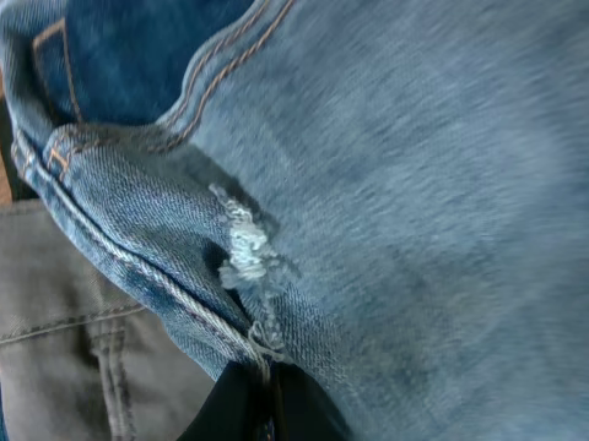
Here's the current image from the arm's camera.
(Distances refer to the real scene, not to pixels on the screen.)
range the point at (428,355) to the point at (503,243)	4.1 centimeters.
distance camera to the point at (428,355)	12.1 centimeters.
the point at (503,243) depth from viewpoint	12.5 centimeters.
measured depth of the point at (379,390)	11.9 centimeters.
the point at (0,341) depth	11.0 centimeters.
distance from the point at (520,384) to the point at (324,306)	6.4 centimeters.
